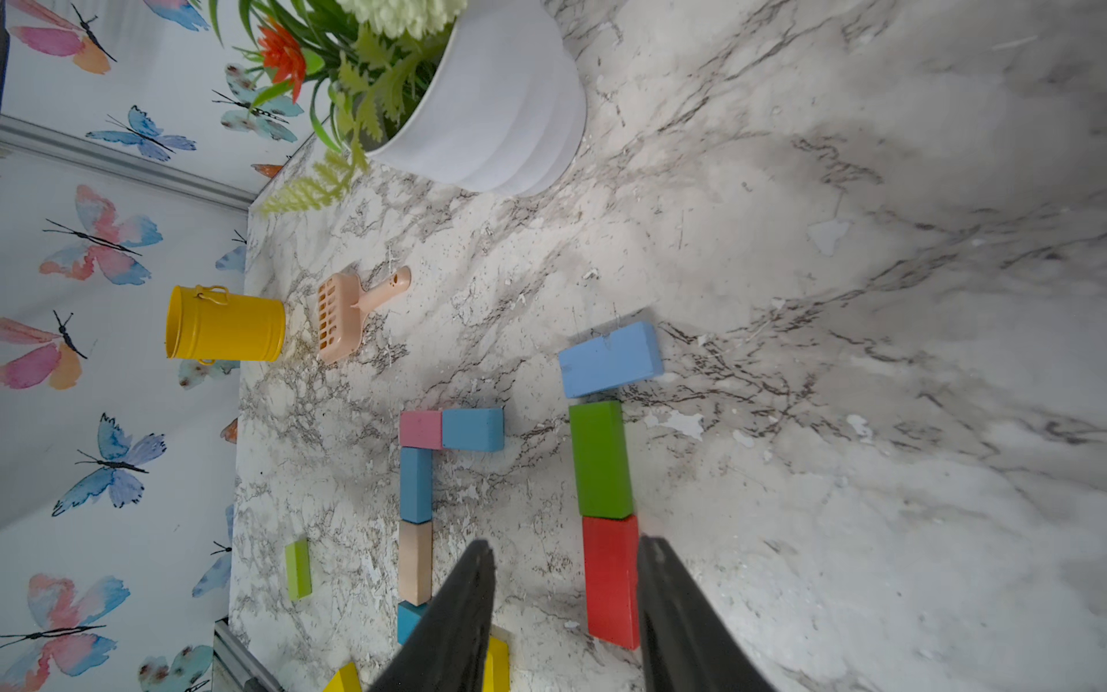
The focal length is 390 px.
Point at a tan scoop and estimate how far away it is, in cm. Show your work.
Position in the image: (347, 304)
Endpoints: (325, 281), (367, 316)
Apparent span = √((367 - 325)² + (316 - 281)²) = 55 px
Physical span ≈ 6.4 cm
Distance from the camera = focal length · physical span / apparent span = 390 · 6.4 / 55 = 45.4 cm
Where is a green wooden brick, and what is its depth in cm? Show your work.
Position in the image: (605, 498)
Endpoints: (574, 464), (627, 458)
Apparent span = √((627 - 574)² + (464 - 458)²) = 53 px
Physical span ≈ 3.2 cm
Distance from the camera = focal length · physical span / apparent span = 390 · 3.2 / 53 = 23.5 cm
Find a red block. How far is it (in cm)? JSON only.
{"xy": [609, 534], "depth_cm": 21.6}
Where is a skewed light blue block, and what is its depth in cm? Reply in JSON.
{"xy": [417, 472], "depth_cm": 32.9}
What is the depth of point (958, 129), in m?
0.152
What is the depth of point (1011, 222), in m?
0.141
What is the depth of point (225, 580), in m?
0.697
